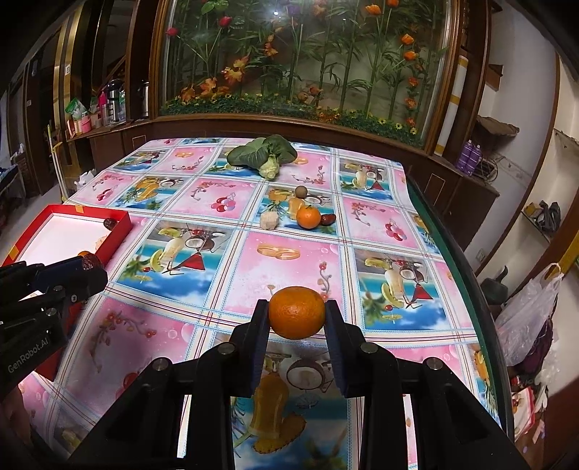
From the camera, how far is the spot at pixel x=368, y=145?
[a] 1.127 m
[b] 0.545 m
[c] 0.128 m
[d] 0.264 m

a

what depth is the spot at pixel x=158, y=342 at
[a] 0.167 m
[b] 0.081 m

a

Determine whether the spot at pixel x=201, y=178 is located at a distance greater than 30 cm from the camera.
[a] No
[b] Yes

b

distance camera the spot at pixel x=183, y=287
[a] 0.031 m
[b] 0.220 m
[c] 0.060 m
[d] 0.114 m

b

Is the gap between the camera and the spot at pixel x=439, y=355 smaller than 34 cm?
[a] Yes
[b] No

a

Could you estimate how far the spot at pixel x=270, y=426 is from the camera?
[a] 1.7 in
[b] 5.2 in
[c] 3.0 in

b

